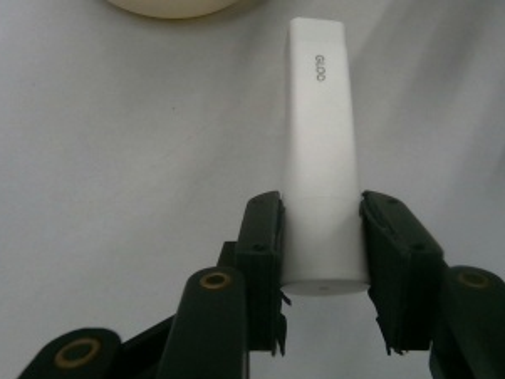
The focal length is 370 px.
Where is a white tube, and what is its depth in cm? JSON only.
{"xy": [324, 255], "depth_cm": 8.3}
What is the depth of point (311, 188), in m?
0.086
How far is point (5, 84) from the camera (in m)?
0.155
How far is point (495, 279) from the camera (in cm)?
6.8
